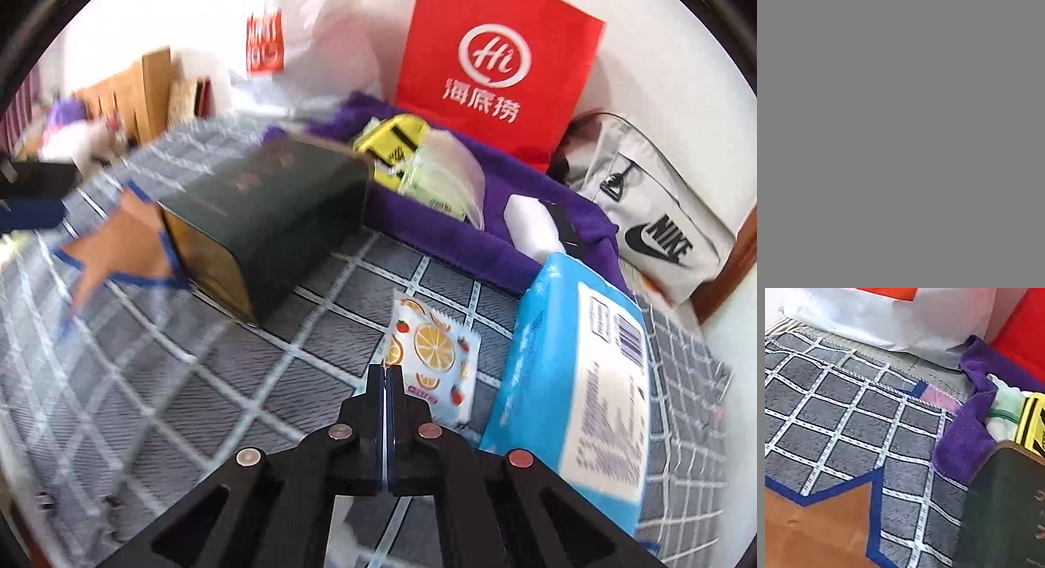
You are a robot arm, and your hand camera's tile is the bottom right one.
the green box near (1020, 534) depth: 177 mm
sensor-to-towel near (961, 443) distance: 261 mm
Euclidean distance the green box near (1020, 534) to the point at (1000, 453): 73 mm
